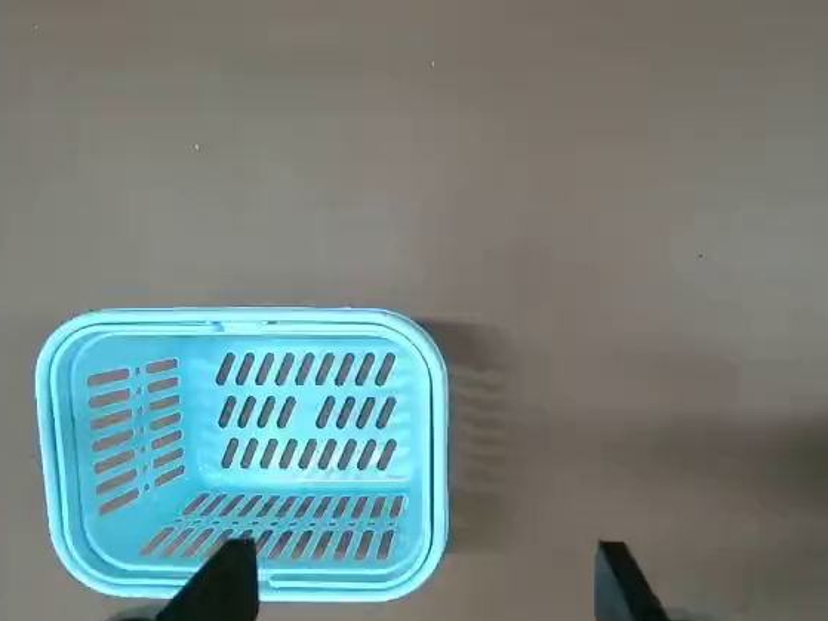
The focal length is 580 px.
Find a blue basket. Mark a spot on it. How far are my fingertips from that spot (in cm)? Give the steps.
Where the fingertips would meet: pixel (429, 550), depth ≈ 15.6 cm
Blue basket: pixel (285, 429), depth ≈ 62.8 cm
Ahead = object depth − fingertip depth = 62.8 − 15.6 = 47.2 cm
Right of the fingertips ≈ -18.3 cm
Down from the fingertips ≈ 2.1 cm
Straight-line distance = √(ahead² + right² + down²) = √(47.2² + (-18.3)² + 2.1²) = 50.7 cm
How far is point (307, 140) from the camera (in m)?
0.59
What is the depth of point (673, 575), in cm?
64.2
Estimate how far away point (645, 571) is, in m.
0.64
